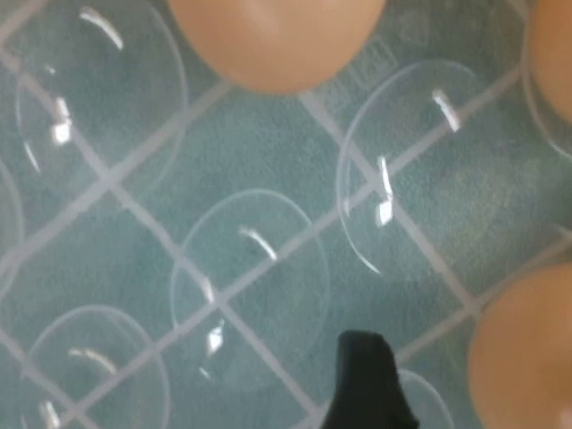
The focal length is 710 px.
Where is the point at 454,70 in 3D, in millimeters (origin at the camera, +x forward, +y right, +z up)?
(168, 39, 33)

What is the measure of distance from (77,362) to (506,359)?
0.107 meters

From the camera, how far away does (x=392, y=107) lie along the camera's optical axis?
170 mm

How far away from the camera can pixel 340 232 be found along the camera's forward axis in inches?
6.95

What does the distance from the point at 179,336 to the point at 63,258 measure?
36 millimetres

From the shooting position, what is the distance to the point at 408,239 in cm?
17.7

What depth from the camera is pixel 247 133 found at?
17.5cm

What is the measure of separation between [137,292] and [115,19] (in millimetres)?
67

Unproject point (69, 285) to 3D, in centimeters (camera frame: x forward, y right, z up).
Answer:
(18.1, -5.5, -1.8)

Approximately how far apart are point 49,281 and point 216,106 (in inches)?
2.45

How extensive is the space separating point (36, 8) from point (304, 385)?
114mm

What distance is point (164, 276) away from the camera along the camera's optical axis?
180mm

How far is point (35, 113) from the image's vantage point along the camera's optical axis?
174 millimetres

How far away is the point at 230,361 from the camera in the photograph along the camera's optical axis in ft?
0.605

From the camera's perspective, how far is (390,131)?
6.78 inches

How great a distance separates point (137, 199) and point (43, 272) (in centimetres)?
3.1

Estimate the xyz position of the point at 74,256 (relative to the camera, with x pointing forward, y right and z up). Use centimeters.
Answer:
(18.0, -5.4, -1.1)

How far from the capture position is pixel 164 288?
181mm
